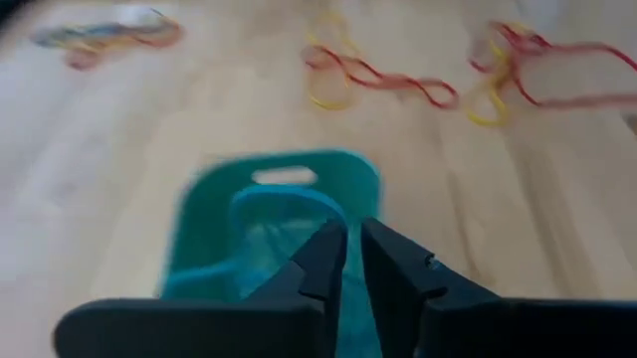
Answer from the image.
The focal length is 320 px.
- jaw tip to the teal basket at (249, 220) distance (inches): 4.4
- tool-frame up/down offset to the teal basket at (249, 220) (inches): down: 1.5
